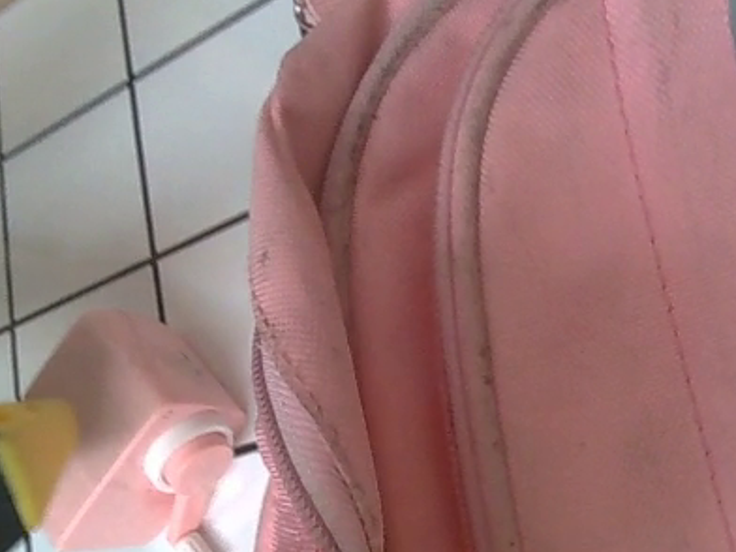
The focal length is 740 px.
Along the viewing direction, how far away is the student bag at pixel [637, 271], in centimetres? approx. 16.7 centimetres
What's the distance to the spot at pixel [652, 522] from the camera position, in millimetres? approx. 149 millimetres
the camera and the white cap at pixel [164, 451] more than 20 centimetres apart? yes
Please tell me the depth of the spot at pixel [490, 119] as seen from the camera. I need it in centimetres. approx. 17.3 centimetres
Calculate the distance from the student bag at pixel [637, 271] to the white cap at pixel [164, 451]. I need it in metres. approx. 0.179 metres
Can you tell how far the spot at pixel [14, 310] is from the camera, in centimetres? approx. 38.5 centimetres
